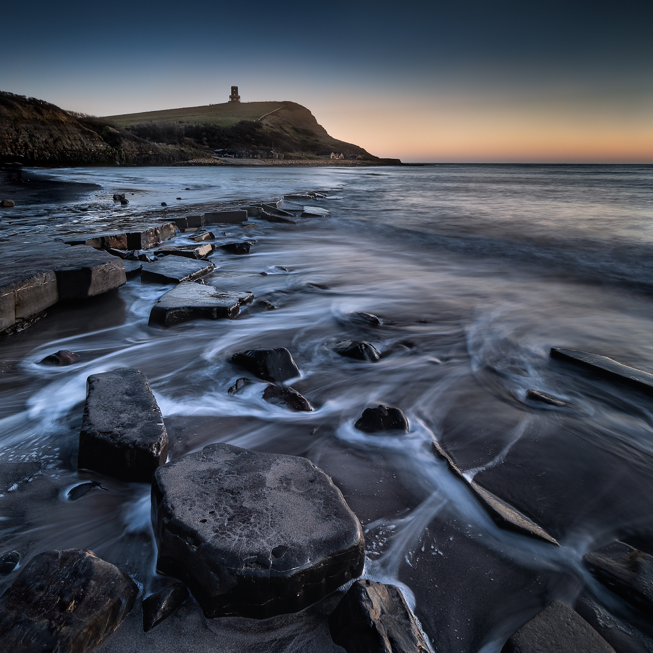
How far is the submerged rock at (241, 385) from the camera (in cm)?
227.3
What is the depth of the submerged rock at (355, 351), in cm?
275.6
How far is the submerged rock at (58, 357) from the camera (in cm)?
254.1
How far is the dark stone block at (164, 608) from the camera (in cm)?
105.4
